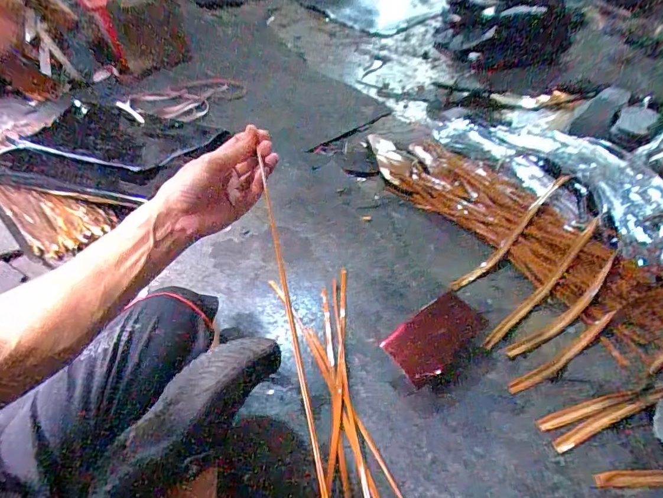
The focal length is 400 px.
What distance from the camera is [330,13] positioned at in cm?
173.1

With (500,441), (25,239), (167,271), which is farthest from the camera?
(25,239)

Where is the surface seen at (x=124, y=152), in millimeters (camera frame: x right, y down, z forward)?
(-630, -293, 1205)

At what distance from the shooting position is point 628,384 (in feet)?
1.967

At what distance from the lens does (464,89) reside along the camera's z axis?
4.101 ft

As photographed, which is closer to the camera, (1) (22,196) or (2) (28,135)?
(1) (22,196)

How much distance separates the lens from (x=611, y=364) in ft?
2.049

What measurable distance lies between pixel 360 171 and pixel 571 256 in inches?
18.98

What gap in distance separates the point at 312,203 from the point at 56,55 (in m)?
1.161

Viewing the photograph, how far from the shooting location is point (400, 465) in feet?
1.645

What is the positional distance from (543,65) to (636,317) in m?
0.852

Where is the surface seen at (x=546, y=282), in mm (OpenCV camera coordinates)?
(398, 62, 733)

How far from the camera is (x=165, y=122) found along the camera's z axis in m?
1.180

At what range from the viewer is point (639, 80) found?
0.982 meters

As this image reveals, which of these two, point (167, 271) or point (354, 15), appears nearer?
point (167, 271)

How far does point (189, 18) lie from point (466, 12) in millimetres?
939

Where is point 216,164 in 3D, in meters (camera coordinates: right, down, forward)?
(-0.114, -0.083, 0.391)

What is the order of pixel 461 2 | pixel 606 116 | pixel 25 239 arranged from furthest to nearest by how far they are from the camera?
pixel 461 2 > pixel 606 116 > pixel 25 239

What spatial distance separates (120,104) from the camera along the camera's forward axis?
1.121 m

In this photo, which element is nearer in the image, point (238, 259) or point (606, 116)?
point (238, 259)

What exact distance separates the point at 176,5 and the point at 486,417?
1.215 meters

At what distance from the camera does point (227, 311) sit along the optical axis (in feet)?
2.205

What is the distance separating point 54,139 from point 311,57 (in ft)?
3.106
